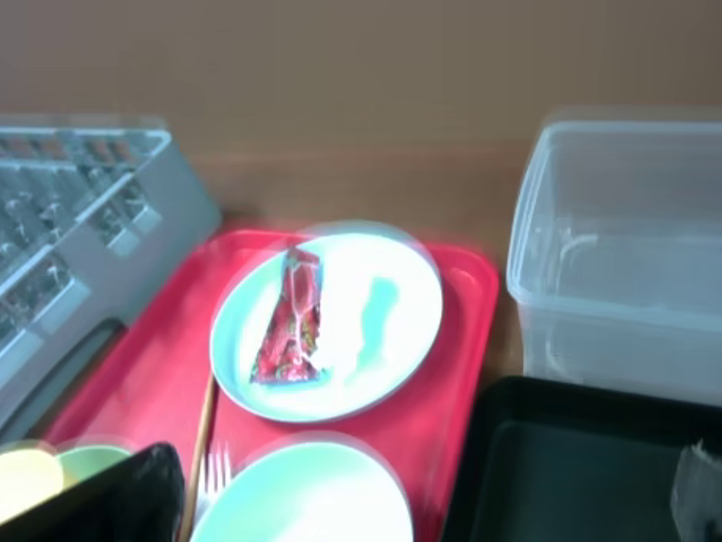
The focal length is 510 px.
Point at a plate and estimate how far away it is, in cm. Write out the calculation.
Pixel: (311, 509)
Edge pixels: (215, 504), (405, 504)
Size in the image = 405 − 215 = 190 px
Real size ≈ 10.6 cm
Depth = focal length × real size / size in the image = 510 × 10.6 / 190 = 28.5 cm
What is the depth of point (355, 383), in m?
0.371
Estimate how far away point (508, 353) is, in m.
0.372
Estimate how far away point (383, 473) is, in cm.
27.4
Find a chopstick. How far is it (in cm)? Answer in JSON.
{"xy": [208, 393], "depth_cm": 38.4}
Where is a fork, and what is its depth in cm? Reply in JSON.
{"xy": [216, 470], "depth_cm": 34.2}
